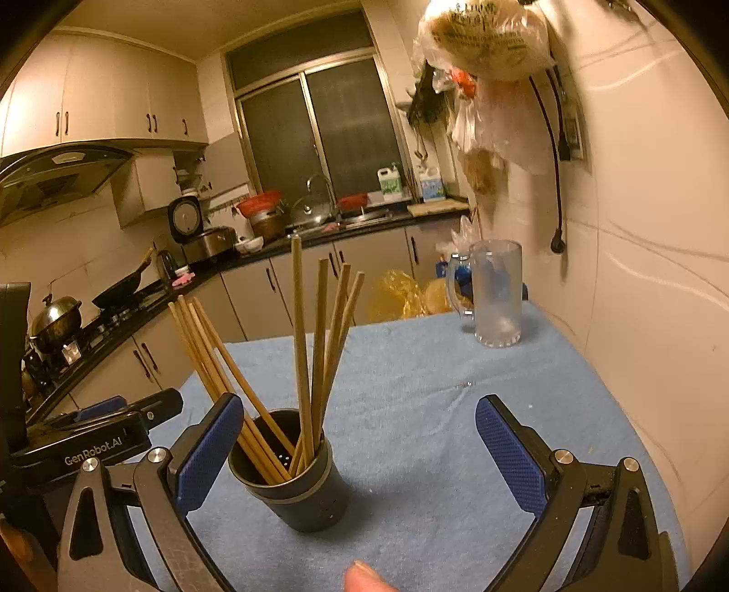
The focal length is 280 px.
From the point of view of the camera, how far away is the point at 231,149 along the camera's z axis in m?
1.649

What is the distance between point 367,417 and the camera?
33.5 cm

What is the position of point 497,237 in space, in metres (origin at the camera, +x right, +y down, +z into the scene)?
(0.524, -0.293, 0.942)

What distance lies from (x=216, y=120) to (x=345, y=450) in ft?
7.595

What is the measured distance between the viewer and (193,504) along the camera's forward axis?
0.060m

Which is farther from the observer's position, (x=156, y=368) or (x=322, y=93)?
(x=322, y=93)

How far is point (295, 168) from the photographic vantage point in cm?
179.3

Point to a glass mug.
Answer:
(494, 296)

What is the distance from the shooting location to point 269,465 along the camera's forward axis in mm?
197

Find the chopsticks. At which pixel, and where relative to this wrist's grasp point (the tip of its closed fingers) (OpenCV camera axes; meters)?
(315, 364), offset (-0.028, -0.007, 0.036)

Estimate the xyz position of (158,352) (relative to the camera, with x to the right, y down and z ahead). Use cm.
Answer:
(-87.3, 16.2, 98.3)

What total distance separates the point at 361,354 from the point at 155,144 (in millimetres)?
1799

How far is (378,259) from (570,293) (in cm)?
100.2

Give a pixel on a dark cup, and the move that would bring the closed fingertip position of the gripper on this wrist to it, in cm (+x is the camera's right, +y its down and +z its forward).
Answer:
(296, 482), offset (-4.4, 7.9, 3.5)

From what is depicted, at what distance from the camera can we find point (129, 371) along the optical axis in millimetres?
804

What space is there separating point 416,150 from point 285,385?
5.493 feet

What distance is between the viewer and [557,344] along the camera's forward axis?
13.95 inches

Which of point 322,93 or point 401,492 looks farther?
point 322,93

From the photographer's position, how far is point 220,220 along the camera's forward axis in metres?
1.891

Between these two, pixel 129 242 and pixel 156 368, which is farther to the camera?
pixel 129 242
